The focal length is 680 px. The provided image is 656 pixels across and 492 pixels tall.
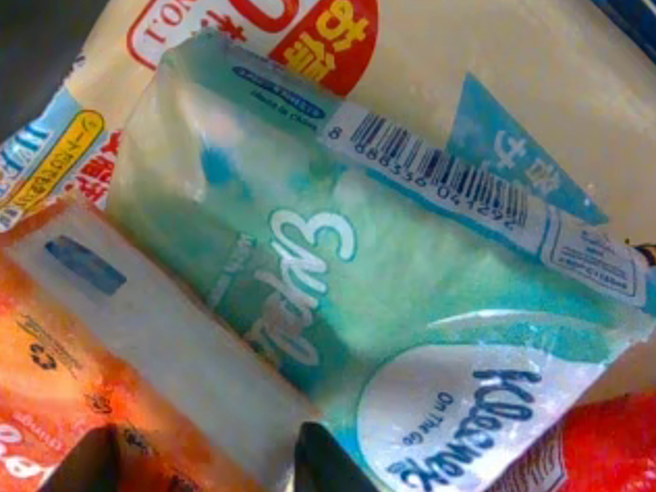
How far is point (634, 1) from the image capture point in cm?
11.6

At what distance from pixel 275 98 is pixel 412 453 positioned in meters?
0.054

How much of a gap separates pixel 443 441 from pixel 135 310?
4.6 cm

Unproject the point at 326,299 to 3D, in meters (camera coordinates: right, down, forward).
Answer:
(-0.001, 0.007, 0.093)

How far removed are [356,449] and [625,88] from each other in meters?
0.070

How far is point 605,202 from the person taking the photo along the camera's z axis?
0.386 ft

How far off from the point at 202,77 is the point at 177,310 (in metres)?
0.032

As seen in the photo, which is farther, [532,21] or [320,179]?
[532,21]

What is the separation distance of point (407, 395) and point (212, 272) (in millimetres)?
32

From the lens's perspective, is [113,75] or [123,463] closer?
[123,463]

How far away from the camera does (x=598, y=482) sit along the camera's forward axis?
97 mm

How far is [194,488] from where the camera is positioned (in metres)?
0.082

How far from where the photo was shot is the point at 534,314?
88 millimetres

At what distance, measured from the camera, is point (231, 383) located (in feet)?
0.286

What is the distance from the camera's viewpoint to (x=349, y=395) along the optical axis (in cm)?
9.8

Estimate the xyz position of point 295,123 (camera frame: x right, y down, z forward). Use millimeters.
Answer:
(-5, -17, 93)

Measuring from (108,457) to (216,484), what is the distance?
1.4 cm

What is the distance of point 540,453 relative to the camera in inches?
4.08

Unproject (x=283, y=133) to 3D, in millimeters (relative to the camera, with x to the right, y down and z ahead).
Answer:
(-6, -15, 90)

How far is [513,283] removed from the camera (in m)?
0.088

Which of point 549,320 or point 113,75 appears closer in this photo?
point 549,320
